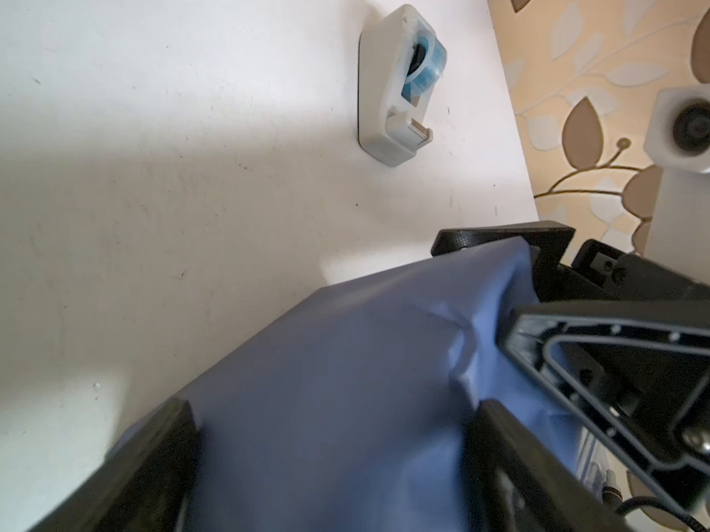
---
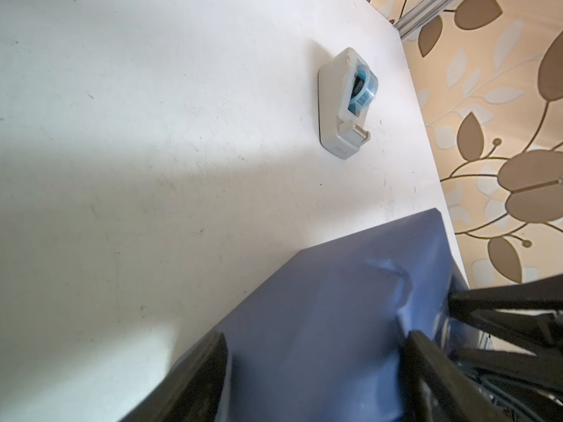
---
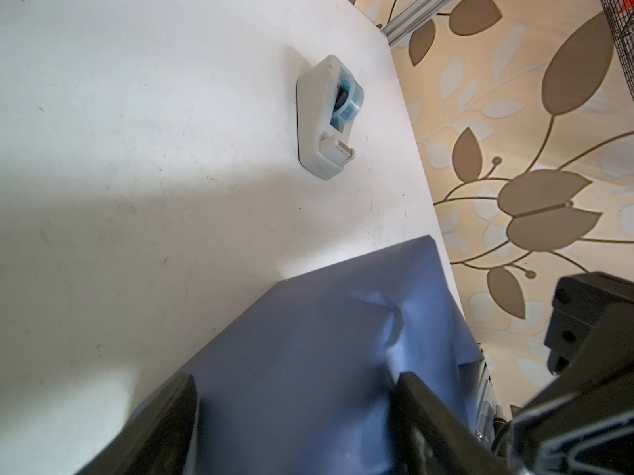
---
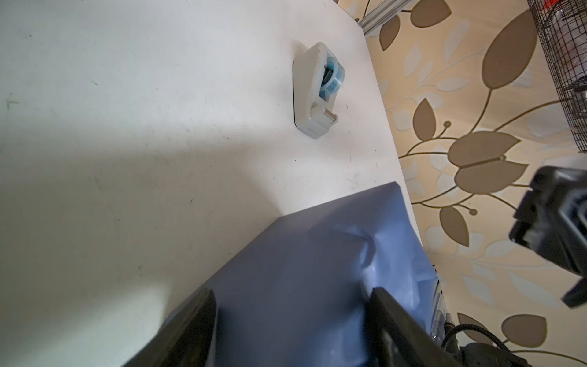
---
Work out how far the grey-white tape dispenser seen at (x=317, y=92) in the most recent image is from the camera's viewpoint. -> 0.279 m
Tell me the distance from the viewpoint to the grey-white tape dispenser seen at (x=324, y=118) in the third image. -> 0.276 m
